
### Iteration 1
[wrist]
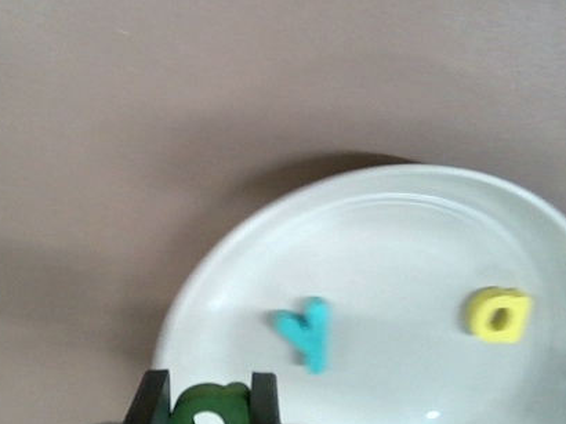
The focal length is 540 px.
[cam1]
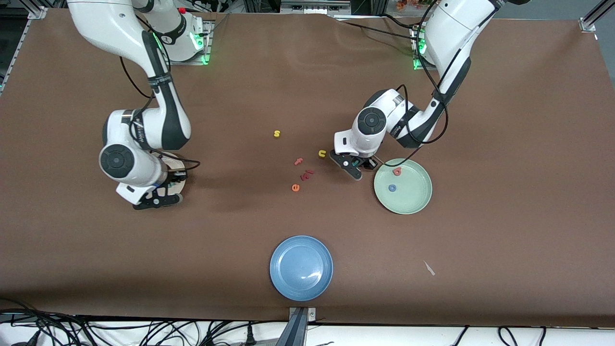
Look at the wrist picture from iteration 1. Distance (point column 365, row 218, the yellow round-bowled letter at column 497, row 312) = 3.2 inches.

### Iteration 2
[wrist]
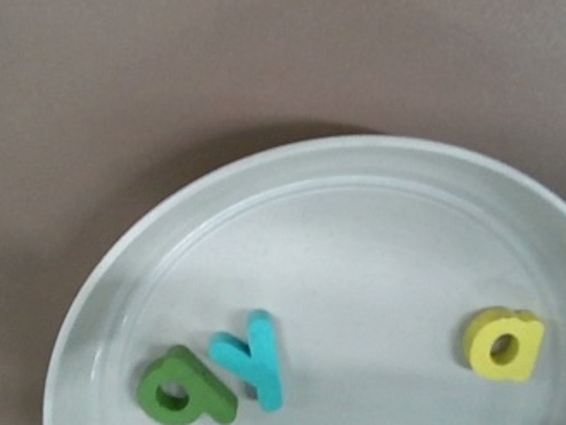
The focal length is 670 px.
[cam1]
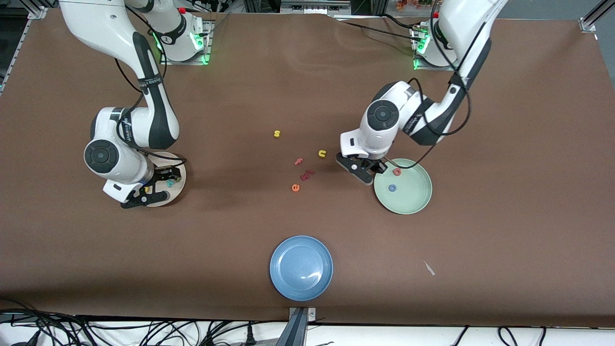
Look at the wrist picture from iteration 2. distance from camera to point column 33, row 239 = 8.5 inches.
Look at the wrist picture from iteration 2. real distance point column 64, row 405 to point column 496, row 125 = 6.5 inches.
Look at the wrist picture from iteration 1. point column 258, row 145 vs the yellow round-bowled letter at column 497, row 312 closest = Point column 258, row 145.
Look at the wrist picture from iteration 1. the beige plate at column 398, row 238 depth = 9.1 inches.
